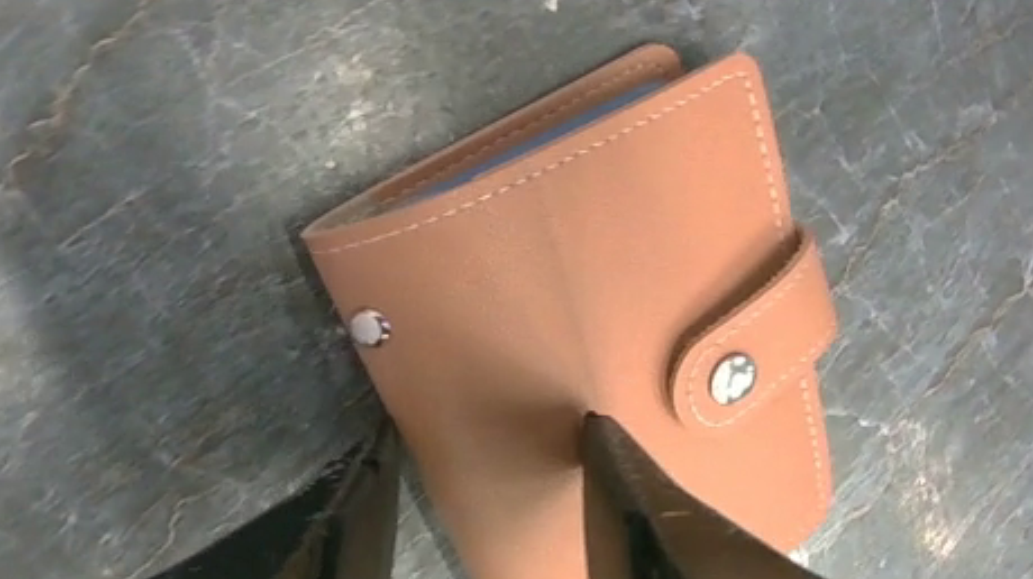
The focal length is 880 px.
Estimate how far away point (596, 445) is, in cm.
13.4
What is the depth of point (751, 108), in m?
0.151
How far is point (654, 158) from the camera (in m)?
0.143
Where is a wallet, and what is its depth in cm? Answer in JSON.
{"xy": [602, 256], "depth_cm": 14.2}
